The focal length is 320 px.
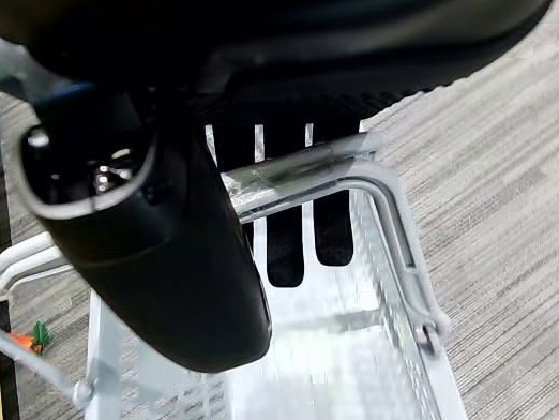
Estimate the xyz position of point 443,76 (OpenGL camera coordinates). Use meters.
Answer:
(0.029, 0.023, -0.060)

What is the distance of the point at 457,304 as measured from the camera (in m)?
0.621

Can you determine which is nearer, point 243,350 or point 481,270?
point 243,350

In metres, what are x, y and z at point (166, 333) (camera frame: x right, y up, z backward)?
(-0.027, -0.029, -0.073)

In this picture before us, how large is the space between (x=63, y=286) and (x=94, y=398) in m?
0.832

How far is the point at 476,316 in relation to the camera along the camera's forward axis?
0.603 meters

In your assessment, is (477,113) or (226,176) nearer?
(226,176)

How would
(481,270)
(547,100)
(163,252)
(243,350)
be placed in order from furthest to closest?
1. (547,100)
2. (481,270)
3. (243,350)
4. (163,252)

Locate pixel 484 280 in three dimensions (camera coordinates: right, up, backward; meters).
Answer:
(0.388, -0.134, -0.636)

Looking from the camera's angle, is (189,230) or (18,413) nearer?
(189,230)

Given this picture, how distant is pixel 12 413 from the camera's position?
642 mm

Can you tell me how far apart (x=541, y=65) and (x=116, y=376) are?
1.200 m

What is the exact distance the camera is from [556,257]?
630 millimetres

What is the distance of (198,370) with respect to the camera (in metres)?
0.088

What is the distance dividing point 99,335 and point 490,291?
0.656 m

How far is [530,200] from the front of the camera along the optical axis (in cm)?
70.8

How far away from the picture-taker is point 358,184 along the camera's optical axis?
10.3 centimetres

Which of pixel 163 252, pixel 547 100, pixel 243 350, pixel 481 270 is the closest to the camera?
pixel 163 252

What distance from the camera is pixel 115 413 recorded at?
231 millimetres

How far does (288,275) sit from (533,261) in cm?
69.3

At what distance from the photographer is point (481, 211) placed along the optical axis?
0.720 meters

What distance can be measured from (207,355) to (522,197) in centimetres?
82.8

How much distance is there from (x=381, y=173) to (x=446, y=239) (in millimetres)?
682
